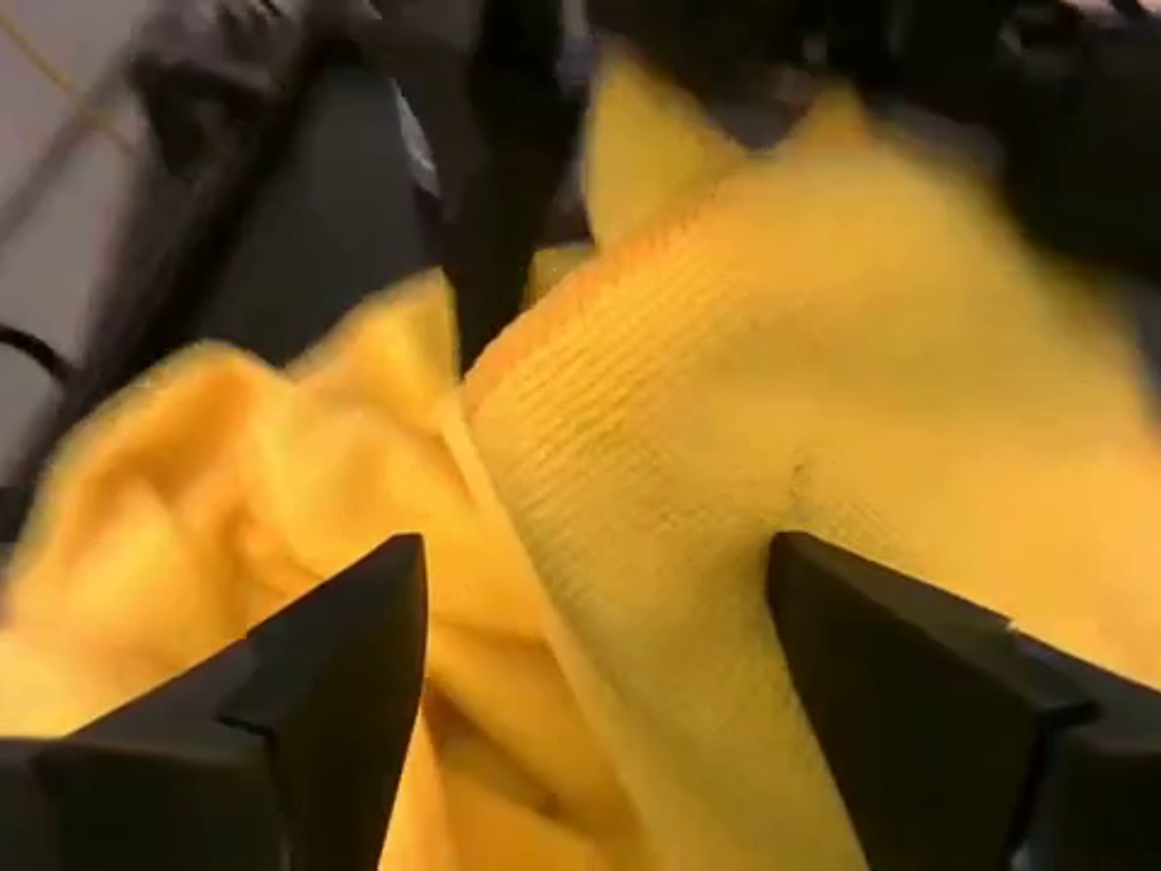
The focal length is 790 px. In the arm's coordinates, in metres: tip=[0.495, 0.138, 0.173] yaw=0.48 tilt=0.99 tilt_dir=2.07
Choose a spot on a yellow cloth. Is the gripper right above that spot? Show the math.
Yellow cloth: at (816, 364)
Going straight down, the gripper lands at: (596, 580)
Gap right in the image: about 0.032 m
Gap up in the image: about 0.024 m
Image right, in the arm's axes = (cos(yaw), sin(yaw)) = (cos(0.48), sin(0.48)) = (0.887, 0.462)
Image up, in the arm's axes = (-sin(yaw), cos(yaw)) = (-0.462, 0.887)
Move = gap right * image right + gap up * image up = 0.032 * (0.887, 0.462) + 0.024 * (-0.462, 0.887) = (0.017, 0.036) m
Goal = tip + move = (0.495, 0.138) + (0.017, 0.036) = (0.512, 0.174) m
Length of the move = sqrt(0.017^2 + 0.036^2) = 0.040 m
Lined up (within 0.02 m)? 0.040 >= 0.02, so no
